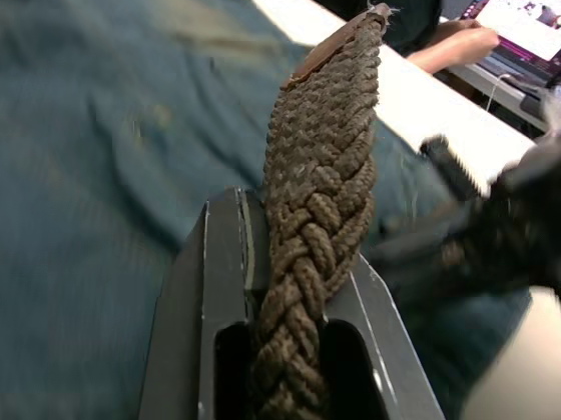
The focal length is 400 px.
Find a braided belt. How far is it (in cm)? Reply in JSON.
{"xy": [321, 195], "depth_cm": 6.4}
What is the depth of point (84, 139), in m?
0.224
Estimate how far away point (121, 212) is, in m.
0.192
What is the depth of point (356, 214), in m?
0.063
